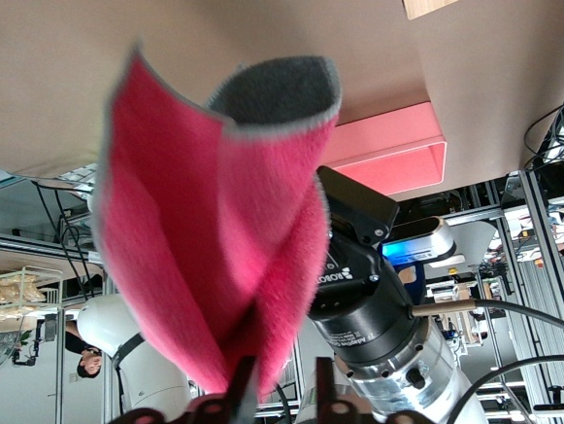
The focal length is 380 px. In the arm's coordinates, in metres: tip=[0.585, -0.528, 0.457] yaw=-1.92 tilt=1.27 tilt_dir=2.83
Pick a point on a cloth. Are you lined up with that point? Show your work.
Cloth: pixel (211, 228)
Going straight down, the gripper lands at: (284, 363)
Error right in the picture ≈ -0.020 m
Error up in the picture ≈ 0.023 m
Picture right, in the arm's axes = (cos(yaw), sin(yaw)) = (cos(-1.92), sin(-1.92)) = (-0.342, -0.940)
Picture up, in the arm's axes = (-sin(yaw), cos(yaw)) = (0.940, -0.342)
Move = error right × picture right + error up × picture up = -0.020 × (-0.342, -0.940) + 0.023 × (0.940, -0.342) = (0.028, 0.011) m
Goal = tip + move = (0.585, -0.528) + (0.028, 0.011) = (0.613, -0.517) m
Length of the move = √(0.028² + 0.011²) = 0.030 m
Lined up (within 0.02 m)? 0.030 ≥ 0.02, so no
